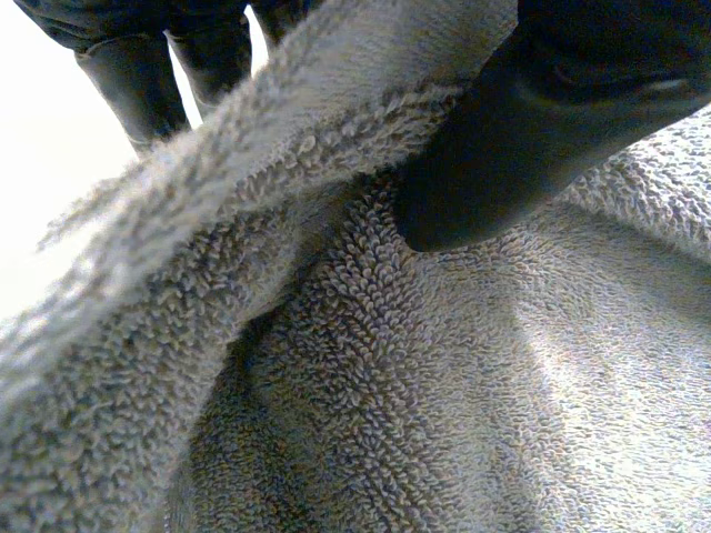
Range to the surface at [41, 143]?
[A] 50 cm
[B] 25 cm

[A] 50 cm

